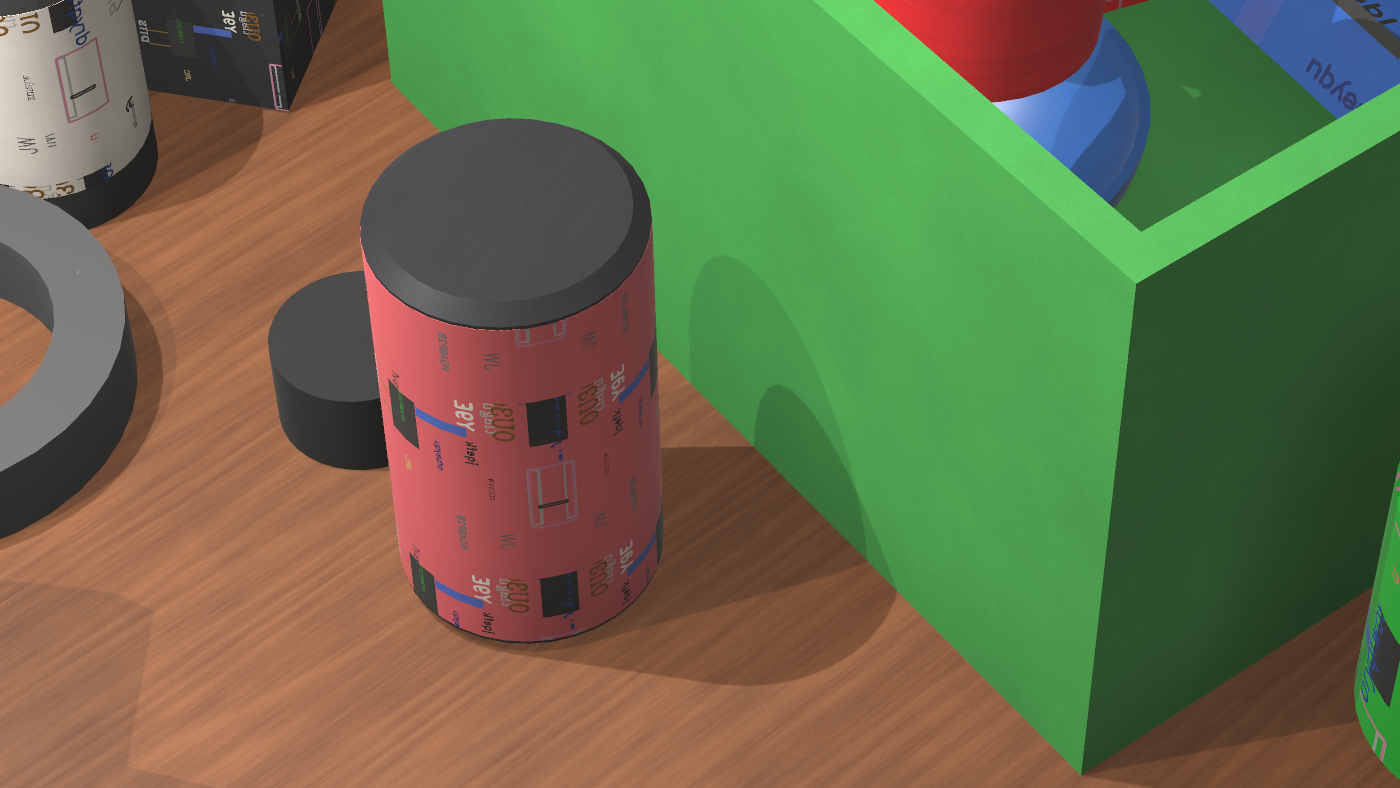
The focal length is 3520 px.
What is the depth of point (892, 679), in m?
0.855
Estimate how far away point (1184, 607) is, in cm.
81.3
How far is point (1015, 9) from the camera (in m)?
0.812
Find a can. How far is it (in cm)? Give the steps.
Location: (518, 376)
Edges: (380, 392), (657, 369)
Size in the image = √((657 - 380)² + (392 - 369)²) = 278 px
Physical size ≈ 6.4 cm
Depth = focal length · physical size / size in the image = 3520 · 6.4 / 278 = 81.0 cm
